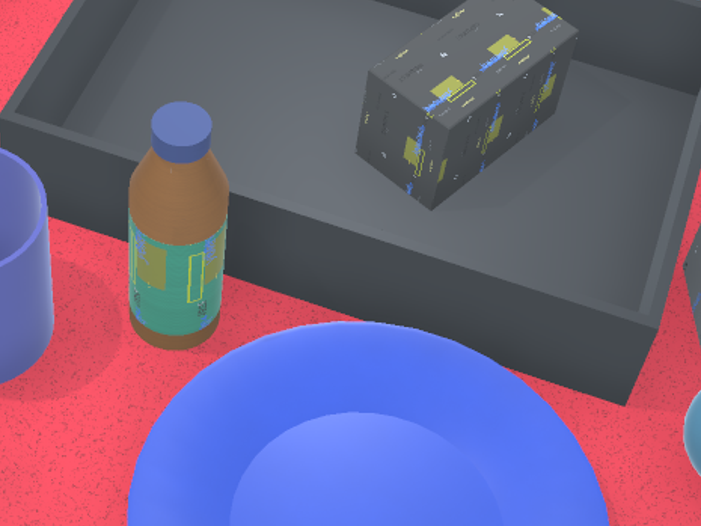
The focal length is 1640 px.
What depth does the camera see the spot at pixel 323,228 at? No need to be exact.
89 cm
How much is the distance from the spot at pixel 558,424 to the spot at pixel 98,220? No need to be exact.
29 cm
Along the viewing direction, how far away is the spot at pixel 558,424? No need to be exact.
90 cm
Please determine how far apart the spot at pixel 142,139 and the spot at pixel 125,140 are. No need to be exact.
1 cm
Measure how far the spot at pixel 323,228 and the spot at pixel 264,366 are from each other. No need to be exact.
8 cm
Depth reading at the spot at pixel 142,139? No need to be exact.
101 cm
